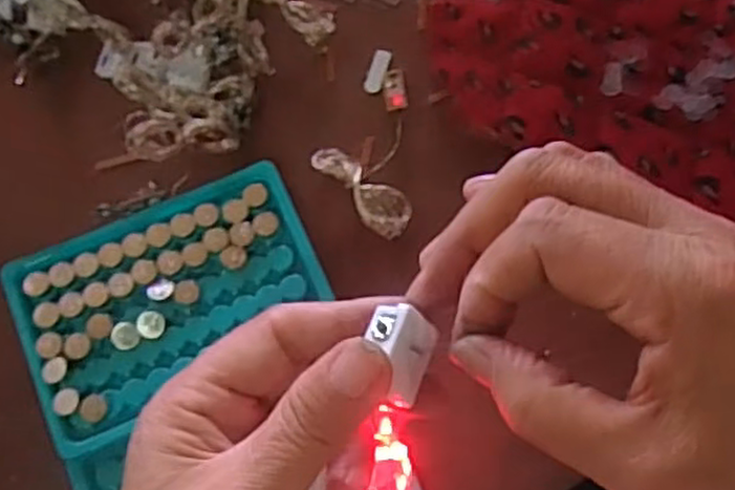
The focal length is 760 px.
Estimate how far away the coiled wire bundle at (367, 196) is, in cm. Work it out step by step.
Edge pixels: (310, 158), (407, 226)
Actual size ≈ 5.6 cm
Size in pixels = √((407 - 310)² + (226 - 158)²) = 118 px
Distance = focal length · actual size / size in pixels = 760 · 5.6 / 118 = 36.1 cm
